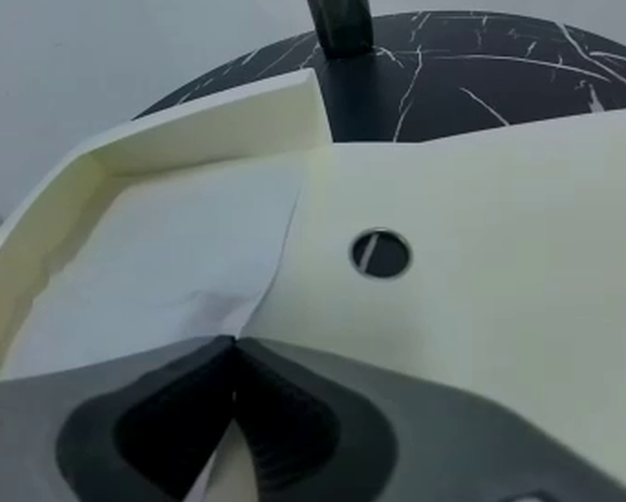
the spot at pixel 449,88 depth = 21.6 centimetres
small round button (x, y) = 379,251
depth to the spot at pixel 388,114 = 21.0 centimetres
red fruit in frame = nope
